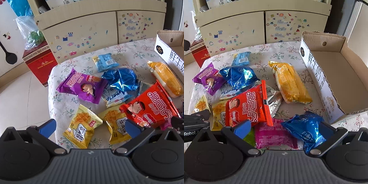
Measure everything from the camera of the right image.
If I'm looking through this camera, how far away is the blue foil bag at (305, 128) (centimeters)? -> 16.9 cm, roughly.
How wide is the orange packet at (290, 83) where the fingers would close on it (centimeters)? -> That'd be about 5.7 cm.
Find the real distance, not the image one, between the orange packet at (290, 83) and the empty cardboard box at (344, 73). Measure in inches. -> ~8.6 in
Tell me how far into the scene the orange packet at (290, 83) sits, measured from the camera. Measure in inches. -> It's roughly 9.2 in from the lens.
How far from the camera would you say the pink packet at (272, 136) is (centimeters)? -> The depth is 18.6 cm.
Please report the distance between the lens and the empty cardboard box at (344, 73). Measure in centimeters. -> 31.8 cm, roughly.
